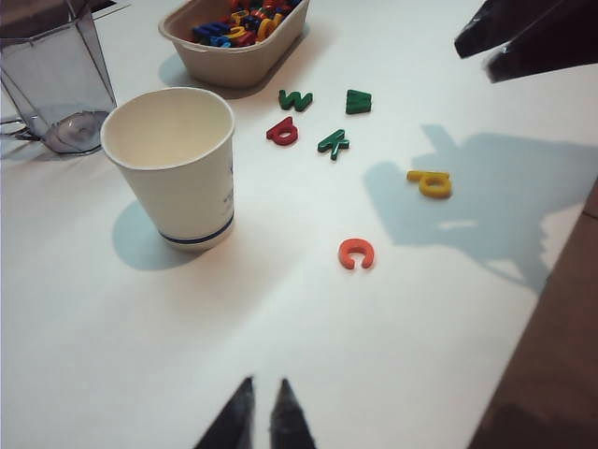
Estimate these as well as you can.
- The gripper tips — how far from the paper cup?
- about 221 mm
